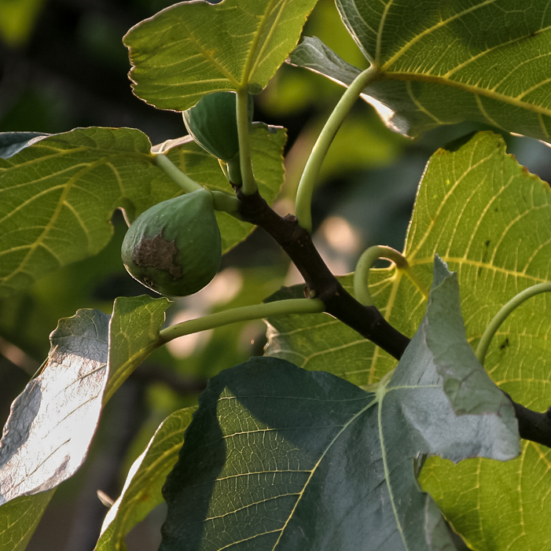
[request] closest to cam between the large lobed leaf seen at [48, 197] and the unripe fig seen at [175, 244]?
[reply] the unripe fig
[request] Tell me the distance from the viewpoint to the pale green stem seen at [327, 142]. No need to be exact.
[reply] 410 millimeters
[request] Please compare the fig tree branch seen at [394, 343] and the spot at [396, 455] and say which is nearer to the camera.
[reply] the spot at [396, 455]
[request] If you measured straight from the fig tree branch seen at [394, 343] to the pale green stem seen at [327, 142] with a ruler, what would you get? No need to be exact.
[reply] 81 millimeters
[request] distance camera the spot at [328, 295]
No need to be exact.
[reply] 402 millimeters
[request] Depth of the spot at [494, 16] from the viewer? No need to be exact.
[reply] 408 millimeters
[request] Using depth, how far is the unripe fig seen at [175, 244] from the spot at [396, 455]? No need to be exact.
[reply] 101 millimeters
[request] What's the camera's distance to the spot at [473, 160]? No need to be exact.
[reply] 465 millimeters
